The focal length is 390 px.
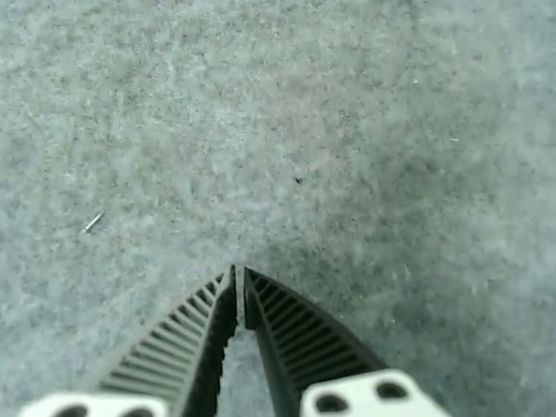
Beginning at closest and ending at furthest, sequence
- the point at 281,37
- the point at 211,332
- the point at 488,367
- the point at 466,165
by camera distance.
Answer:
the point at 211,332
the point at 488,367
the point at 466,165
the point at 281,37

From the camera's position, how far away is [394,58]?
17.3cm

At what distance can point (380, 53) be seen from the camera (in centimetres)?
17.4

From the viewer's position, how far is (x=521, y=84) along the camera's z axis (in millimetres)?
166

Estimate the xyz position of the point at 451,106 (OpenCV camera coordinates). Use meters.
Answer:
(0.073, -0.043, 0.165)

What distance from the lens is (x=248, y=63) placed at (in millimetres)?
176

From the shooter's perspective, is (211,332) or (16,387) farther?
(16,387)

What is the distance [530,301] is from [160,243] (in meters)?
0.14

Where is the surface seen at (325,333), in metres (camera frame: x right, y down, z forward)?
(0.011, 0.029, 0.093)

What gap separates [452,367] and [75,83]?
0.19 meters

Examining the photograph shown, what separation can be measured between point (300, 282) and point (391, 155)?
0.209 feet

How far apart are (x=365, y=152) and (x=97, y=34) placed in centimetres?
13.6

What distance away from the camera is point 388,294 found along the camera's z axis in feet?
0.48

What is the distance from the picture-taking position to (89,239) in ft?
0.52

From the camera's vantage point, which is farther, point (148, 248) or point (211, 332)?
point (148, 248)

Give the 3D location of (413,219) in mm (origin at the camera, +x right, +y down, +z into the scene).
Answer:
(54, 4, 153)

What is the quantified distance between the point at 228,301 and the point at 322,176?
0.228 ft

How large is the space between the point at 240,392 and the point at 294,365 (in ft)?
0.21

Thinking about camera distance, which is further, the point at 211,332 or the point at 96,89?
the point at 96,89

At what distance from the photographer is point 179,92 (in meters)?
0.17

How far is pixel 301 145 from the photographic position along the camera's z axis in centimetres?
16.5

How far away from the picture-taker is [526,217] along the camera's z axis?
0.15 m

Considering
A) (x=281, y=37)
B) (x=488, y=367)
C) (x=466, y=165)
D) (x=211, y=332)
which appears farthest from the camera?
(x=281, y=37)
